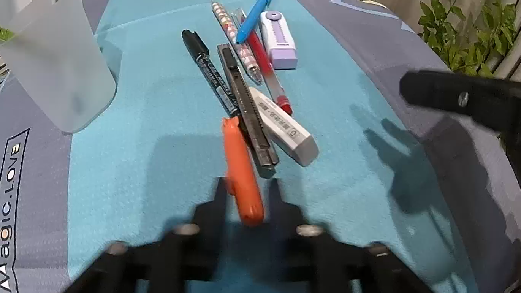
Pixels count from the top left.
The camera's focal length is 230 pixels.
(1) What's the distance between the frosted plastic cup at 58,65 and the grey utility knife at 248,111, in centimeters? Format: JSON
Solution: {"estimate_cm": 12.7}
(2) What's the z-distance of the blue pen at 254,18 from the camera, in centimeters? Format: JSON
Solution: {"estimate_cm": 19.9}
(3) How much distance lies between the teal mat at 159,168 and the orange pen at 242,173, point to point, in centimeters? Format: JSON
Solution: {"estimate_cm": 5.3}
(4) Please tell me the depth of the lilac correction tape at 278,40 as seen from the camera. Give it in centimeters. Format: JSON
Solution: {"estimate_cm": 18.3}
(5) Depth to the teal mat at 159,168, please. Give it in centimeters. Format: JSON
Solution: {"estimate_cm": 13.2}
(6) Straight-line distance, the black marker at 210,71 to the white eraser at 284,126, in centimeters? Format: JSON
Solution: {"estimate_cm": 7.3}
